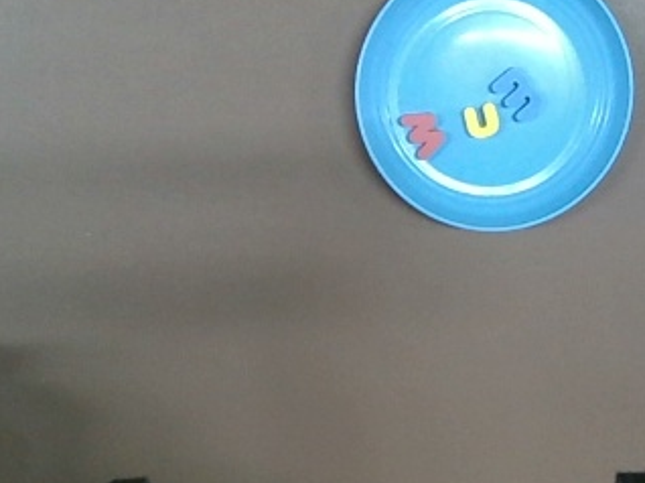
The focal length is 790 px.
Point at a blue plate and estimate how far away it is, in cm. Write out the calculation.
Location: (495, 65)
Edges: (355, 91), (631, 91)
Size in pixels = 631 - 355 = 276 px
Real size: about 19.7 cm
Depth = focal length * real size / size in pixels = 790 * 19.7 / 276 = 56.4 cm
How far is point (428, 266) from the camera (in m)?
0.60
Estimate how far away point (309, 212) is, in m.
0.59
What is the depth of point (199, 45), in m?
0.57
